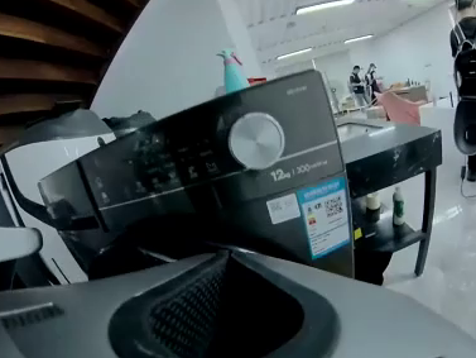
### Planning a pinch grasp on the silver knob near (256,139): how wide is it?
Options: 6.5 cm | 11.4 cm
6.5 cm

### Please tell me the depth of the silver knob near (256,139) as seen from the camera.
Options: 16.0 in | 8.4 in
8.4 in

